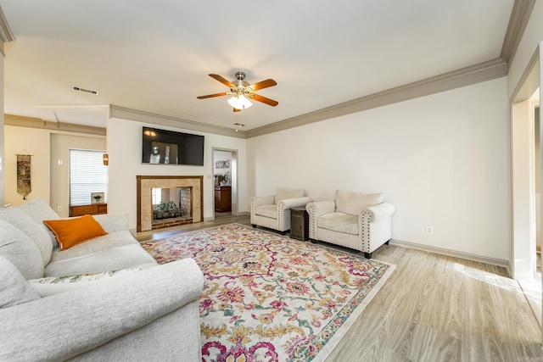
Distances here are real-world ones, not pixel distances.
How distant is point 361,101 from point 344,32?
200 centimetres

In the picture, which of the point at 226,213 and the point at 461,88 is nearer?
the point at 461,88

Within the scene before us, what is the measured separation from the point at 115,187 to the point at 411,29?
5.29m

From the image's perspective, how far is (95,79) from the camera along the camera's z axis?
310 centimetres

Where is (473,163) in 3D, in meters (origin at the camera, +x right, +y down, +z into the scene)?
(2.75, -0.24, 2.88)

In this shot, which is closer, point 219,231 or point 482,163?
point 482,163

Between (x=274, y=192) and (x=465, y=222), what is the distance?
12.6ft

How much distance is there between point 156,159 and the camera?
15.7 feet

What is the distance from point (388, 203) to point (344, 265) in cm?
145

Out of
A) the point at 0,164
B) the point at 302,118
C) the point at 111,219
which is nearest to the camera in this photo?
the point at 0,164

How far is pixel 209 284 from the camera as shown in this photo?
7.43 ft

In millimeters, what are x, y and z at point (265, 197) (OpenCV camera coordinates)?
(-130, 380, 5012)

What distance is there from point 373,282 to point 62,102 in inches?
233

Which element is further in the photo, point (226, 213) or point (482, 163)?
point (226, 213)

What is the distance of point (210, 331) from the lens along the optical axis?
1.58m

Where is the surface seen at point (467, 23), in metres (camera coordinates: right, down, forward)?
(1.91, -1.54, 2.07)

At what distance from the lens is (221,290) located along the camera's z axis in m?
2.15

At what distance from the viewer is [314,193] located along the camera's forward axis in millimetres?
4777

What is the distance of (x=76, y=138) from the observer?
5680 mm

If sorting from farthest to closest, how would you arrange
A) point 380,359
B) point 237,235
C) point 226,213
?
point 226,213, point 237,235, point 380,359

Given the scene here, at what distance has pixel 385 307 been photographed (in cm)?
189

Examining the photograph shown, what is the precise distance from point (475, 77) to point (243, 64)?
10.1ft

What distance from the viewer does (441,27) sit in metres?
2.11
